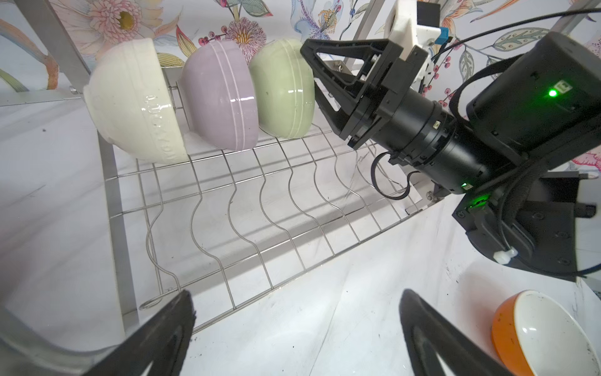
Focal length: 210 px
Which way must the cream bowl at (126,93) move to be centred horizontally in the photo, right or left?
Right
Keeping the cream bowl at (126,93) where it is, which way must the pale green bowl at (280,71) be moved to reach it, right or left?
Left
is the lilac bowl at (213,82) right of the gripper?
Nope
